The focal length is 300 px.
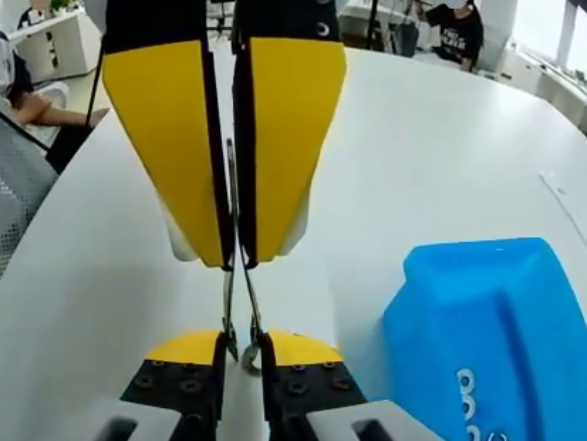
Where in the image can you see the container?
(501,333)

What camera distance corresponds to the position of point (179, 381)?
0.07m

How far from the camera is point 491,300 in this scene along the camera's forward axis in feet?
0.57

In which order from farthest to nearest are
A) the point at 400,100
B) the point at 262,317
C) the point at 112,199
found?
the point at 400,100 → the point at 112,199 → the point at 262,317

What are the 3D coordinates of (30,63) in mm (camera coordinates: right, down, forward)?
(-2871, -1737, 2030)

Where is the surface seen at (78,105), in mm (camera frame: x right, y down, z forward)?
(-1673, -896, 1805)

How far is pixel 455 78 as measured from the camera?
558mm

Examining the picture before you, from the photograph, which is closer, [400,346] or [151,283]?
[400,346]

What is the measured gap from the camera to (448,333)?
0.515ft

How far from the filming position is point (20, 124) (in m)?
0.17

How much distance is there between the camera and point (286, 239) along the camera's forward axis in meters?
0.07

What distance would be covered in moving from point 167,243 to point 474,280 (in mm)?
196

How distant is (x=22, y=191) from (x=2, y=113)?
2.81 inches

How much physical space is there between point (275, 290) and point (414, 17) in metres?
2.23

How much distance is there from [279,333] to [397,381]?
0.255 ft

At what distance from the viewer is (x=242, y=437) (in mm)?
111

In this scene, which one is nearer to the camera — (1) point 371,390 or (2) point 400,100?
(1) point 371,390

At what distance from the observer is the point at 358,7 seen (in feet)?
5.29
